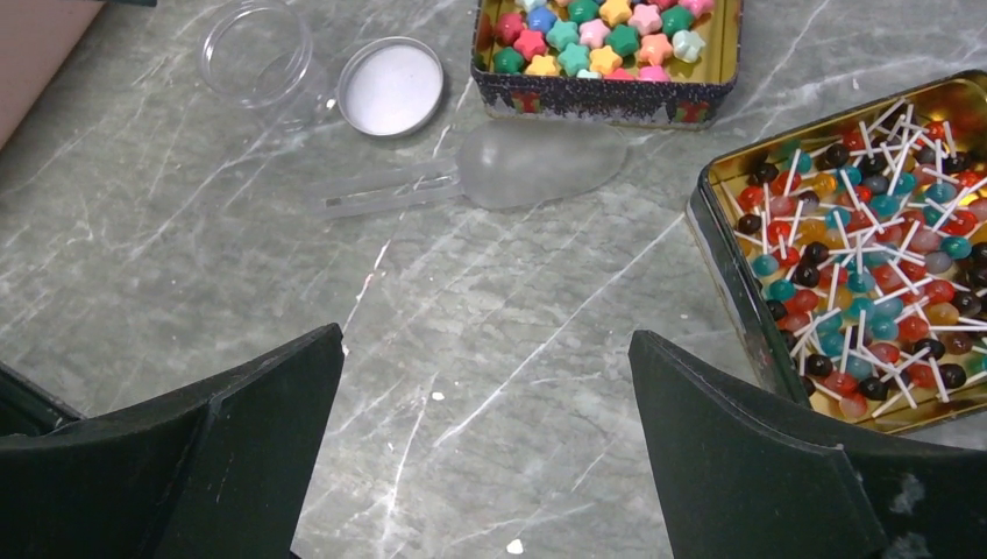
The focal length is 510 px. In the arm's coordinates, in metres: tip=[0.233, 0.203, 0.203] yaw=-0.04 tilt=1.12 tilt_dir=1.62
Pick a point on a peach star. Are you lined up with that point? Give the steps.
Peach star: pixel (655, 47)
Going straight down, the gripper lands at: (548, 375)
Offset right in the image ≈ 0.082 m
Offset up in the image ≈ 0.226 m
Image right, in the arm's axes = (cos(yaw), sin(yaw)) = (cos(-0.04), sin(-0.04)) = (0.999, -0.040)
Image up, in the arm's axes = (-sin(yaw), cos(yaw)) = (0.040, 0.999)
Move = offset right · image right + offset up · image up = 0.082 · (0.999, -0.040) + 0.226 · (0.040, 0.999) = (0.091, 0.222) m
Goal = tip + move = (0.233, 0.203) + (0.091, 0.222) = (0.324, 0.425) m
Length of the move = √(0.091² + 0.222²) = 0.240 m
Lined up (within 0.02 m)? 0.240 ≥ 0.02, so no
